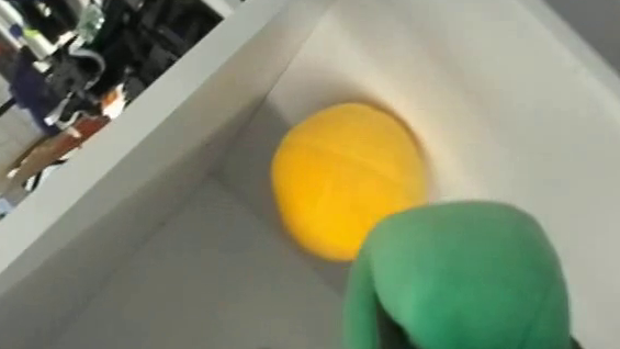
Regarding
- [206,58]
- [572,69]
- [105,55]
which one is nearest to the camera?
[206,58]

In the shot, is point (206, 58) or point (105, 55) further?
point (105, 55)

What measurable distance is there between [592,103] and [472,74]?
0.046 m

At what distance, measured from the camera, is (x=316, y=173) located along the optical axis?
0.328 metres

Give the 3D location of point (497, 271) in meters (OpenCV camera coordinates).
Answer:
(0.034, 0.018, 0.145)

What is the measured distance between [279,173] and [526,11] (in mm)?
121

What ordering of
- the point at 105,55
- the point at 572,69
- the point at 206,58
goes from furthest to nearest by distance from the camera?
the point at 105,55 → the point at 572,69 → the point at 206,58

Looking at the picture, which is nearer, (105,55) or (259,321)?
(259,321)

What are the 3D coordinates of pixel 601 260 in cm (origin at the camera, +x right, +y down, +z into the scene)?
(12.0, 3.5, 32.7)

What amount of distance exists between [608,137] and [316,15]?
11.8cm

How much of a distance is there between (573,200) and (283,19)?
0.136 metres

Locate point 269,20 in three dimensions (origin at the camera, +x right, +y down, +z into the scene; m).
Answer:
(-0.012, -0.045, 0.242)

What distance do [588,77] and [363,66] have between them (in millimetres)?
100

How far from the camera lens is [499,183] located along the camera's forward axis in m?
0.335

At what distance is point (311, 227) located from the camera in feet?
1.079

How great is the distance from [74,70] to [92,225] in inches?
37.91

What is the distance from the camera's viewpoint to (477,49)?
296 mm

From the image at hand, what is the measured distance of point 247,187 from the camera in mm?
494

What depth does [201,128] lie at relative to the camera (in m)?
0.304

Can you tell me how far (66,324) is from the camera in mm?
445

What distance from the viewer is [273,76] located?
359 mm

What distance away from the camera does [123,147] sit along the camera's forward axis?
0.229 m
